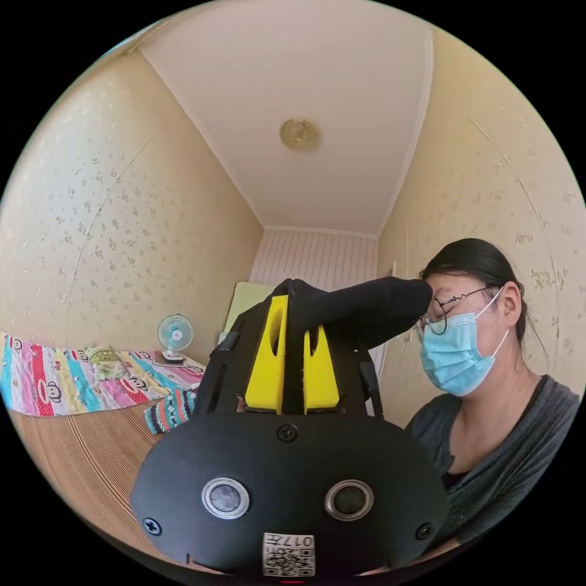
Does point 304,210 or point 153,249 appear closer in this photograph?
point 153,249

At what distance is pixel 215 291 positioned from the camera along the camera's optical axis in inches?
110.08

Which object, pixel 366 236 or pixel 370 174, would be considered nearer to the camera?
pixel 370 174

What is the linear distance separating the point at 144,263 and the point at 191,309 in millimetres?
1024

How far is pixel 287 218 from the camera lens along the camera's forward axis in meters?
3.689

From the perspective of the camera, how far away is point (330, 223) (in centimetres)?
359.2

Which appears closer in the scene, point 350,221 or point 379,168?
point 379,168

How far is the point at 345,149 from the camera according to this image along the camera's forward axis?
179.9 cm

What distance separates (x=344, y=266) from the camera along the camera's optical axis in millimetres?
3515

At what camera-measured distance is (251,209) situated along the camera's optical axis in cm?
342.2

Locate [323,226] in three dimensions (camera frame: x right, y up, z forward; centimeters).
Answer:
(64.7, 168.6, 378.0)

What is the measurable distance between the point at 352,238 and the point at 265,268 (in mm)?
2089

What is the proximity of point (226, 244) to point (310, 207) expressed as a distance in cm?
180.6

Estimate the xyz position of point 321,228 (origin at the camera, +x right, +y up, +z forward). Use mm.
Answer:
(626, 1665, 3840)

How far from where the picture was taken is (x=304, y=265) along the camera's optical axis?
3618 millimetres

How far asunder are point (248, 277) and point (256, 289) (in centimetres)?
67.9

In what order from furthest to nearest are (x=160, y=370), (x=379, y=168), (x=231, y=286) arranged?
(x=231, y=286) → (x=379, y=168) → (x=160, y=370)

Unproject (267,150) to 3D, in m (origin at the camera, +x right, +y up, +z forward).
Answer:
(-0.425, 2.222, 1.979)

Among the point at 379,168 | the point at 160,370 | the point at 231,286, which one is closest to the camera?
the point at 160,370

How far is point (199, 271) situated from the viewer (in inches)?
92.98

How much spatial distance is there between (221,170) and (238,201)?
0.744m

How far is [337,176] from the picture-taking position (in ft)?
7.627

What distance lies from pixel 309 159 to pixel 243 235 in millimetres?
1935
